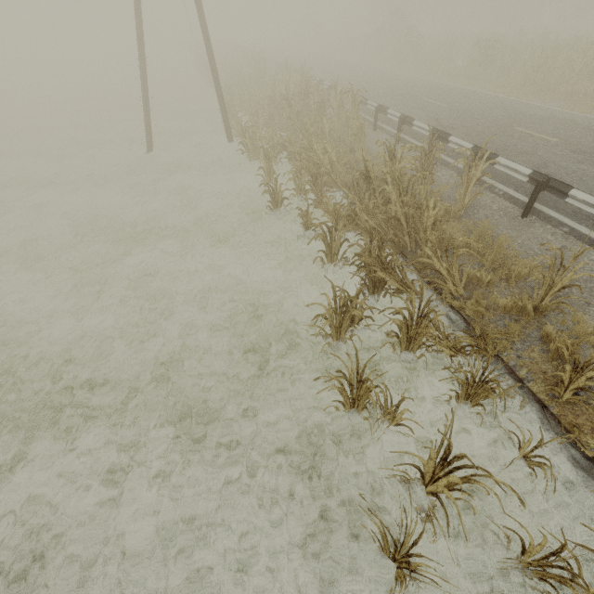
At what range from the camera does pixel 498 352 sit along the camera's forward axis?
4.75 meters

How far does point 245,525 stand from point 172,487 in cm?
120

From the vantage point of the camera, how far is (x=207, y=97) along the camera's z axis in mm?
24453

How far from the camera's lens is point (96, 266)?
8.41 metres

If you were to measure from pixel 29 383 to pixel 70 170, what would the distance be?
12820 mm

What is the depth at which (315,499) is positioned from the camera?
4.02 m

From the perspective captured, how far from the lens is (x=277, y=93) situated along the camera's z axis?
15828 mm

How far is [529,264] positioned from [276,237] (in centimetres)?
608

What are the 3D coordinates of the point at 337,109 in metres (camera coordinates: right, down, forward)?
(1.69, -7.85, 12.47)

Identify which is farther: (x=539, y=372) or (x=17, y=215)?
(x=17, y=215)

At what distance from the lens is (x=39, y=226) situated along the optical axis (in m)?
10.3

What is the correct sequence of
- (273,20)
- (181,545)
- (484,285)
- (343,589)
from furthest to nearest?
(273,20) → (484,285) → (181,545) → (343,589)

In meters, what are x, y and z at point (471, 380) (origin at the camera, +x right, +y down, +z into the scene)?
(2.42, 1.15, 4.12)

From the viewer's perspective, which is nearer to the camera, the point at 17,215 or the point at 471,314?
the point at 471,314

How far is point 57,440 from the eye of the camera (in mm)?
4879

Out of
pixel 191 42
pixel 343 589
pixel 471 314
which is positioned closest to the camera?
pixel 343 589

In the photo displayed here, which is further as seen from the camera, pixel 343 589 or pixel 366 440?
pixel 366 440

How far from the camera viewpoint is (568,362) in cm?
358

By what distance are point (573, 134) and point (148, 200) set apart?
1523 centimetres

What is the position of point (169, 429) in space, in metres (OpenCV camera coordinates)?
(-2.09, 2.17, 4.87)

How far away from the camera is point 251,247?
336 inches

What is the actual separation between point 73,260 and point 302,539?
30.5ft

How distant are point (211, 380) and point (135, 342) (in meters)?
2.09
